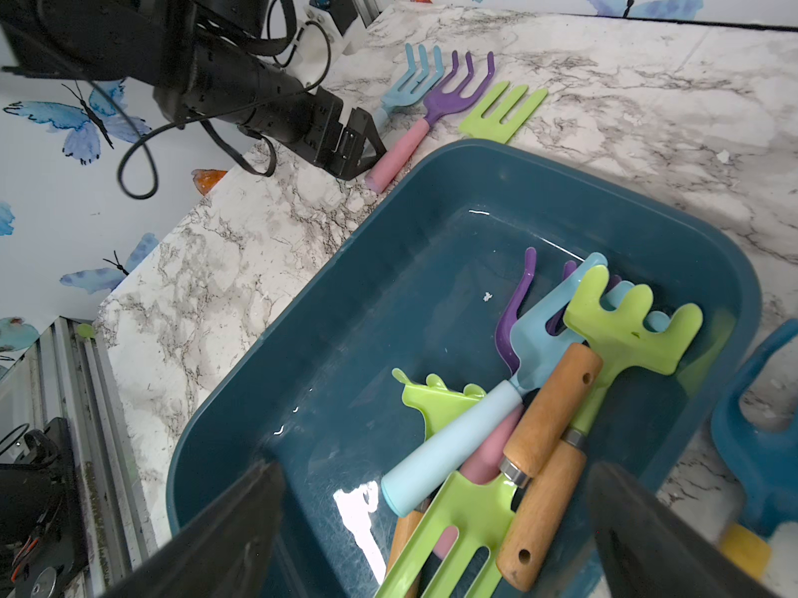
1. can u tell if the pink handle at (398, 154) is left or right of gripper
Left.
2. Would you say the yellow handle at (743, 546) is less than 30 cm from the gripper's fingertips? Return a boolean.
True
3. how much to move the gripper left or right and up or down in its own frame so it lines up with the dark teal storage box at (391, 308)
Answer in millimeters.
Left: 34 mm, down: 60 mm.
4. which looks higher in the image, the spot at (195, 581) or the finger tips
The finger tips.
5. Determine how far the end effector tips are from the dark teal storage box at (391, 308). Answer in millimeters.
223 mm.
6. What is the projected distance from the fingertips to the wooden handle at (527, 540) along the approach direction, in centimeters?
4.9 cm.
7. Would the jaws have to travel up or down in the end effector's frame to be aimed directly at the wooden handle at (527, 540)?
Down.
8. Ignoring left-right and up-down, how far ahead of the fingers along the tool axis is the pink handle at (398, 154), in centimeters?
35.3 cm.
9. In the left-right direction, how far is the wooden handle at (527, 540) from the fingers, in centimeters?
Right: 5.7 cm.
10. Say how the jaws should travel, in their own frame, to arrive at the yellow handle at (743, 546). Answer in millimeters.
Right: 158 mm, down: 91 mm, forward: 36 mm.
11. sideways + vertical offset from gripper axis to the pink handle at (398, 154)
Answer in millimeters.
Left: 35 mm, up: 52 mm.
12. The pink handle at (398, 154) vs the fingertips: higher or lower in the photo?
Higher.
